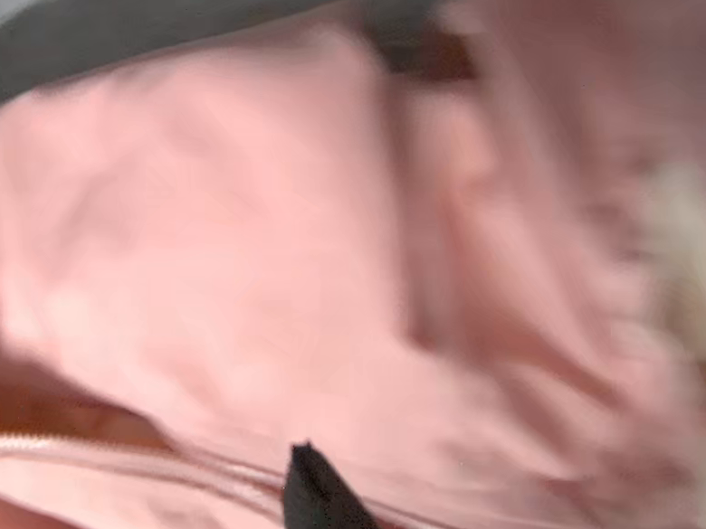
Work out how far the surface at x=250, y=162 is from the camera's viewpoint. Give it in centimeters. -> Around 18.3 cm
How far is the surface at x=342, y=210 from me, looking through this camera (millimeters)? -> Around 180 mm
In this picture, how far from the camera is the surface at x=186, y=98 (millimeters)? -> Around 183 mm
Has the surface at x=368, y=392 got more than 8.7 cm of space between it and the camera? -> Yes
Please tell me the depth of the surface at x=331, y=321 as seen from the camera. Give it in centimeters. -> Around 19.2 cm
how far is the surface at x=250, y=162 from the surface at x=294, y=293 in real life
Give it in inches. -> Around 1.5 in
